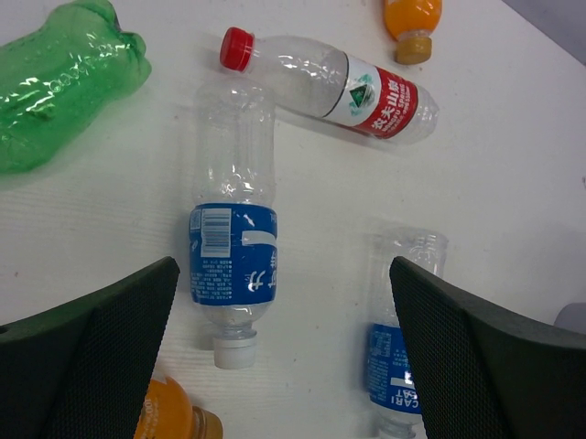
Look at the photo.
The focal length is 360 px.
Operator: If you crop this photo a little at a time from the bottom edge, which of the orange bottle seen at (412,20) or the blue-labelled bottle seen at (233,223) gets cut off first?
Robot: the blue-labelled bottle
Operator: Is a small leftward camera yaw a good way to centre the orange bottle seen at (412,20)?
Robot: no
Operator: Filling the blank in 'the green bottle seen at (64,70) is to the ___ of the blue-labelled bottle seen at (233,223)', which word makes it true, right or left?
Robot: left
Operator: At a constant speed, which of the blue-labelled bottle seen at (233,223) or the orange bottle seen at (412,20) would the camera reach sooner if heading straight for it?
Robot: the blue-labelled bottle
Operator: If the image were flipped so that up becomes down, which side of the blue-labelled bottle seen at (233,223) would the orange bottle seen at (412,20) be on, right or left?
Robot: right
